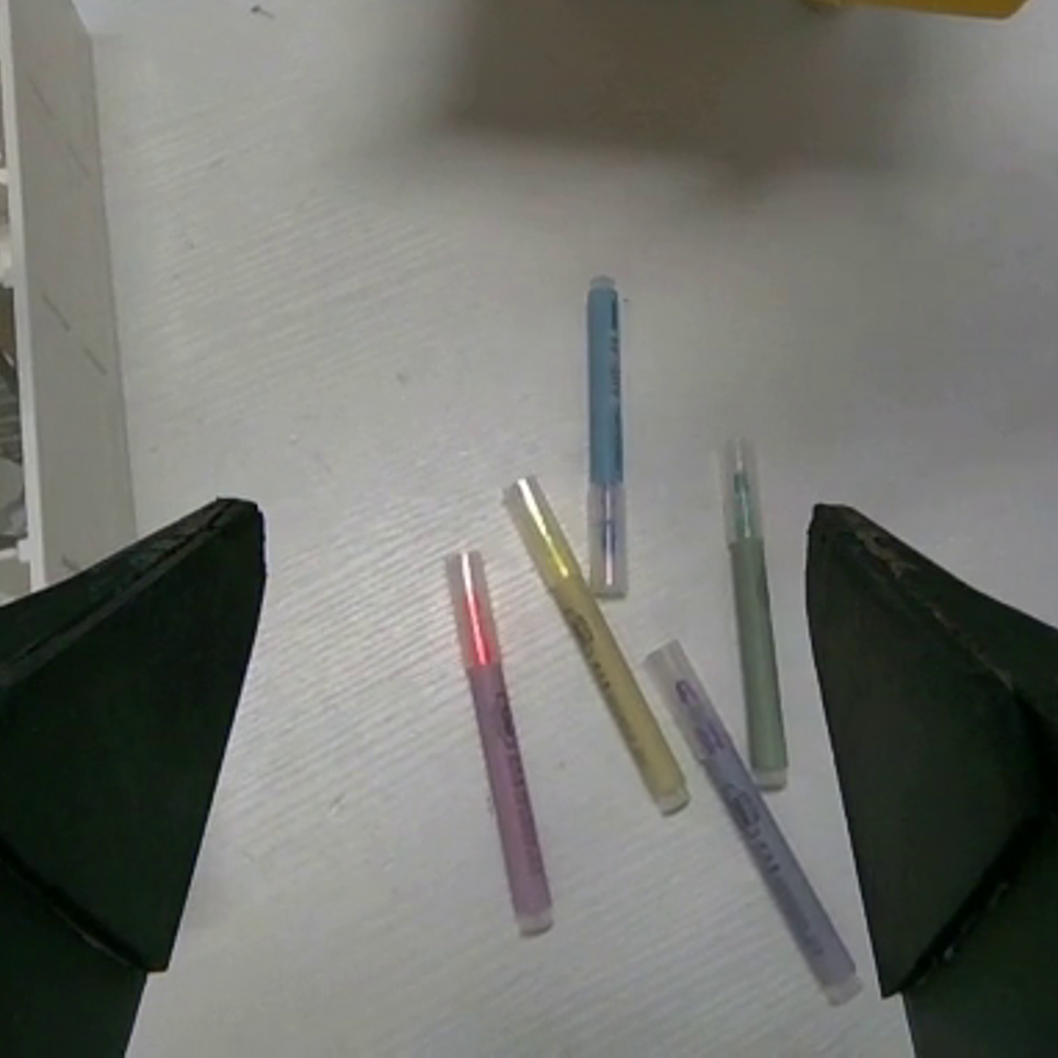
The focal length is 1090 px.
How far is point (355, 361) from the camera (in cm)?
39.9
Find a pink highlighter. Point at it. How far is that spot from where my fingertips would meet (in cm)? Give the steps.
Where the fingertips would meet: pixel (529, 526), depth ≈ 14.9 cm
Pink highlighter: pixel (524, 865), depth ≈ 33.4 cm
Forward = object depth − fingertip depth = 33.4 − 14.9 = 18.5 cm
Right of the fingertips ≈ -0.8 cm
Down from the fingertips ≈ 12.6 cm
Straight-line distance = √(forward² + right² + down²) = √(18.5² + (-0.8)² + 12.6²) = 22.4 cm
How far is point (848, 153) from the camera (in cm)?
45.2
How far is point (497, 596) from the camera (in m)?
0.371
